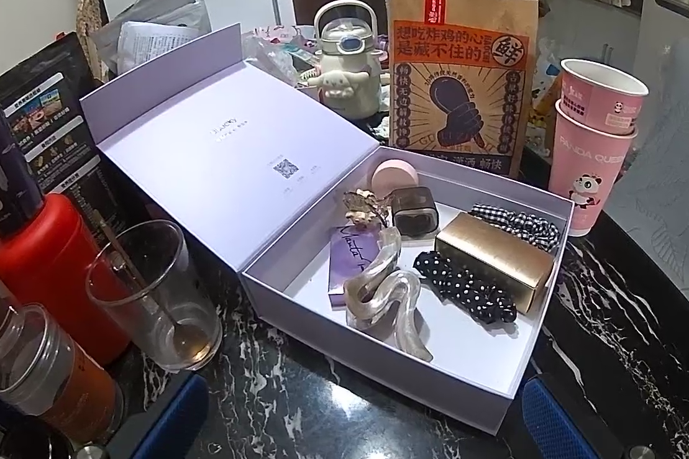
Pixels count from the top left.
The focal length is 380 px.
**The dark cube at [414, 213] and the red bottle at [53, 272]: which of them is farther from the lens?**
the dark cube

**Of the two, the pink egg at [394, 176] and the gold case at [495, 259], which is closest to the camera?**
the gold case

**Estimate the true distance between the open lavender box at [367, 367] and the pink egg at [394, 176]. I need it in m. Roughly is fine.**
0.21 metres

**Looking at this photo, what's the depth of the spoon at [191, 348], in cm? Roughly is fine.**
27 centimetres

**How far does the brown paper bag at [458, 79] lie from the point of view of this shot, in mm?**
346 millimetres

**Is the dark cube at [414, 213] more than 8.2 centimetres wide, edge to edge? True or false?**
false

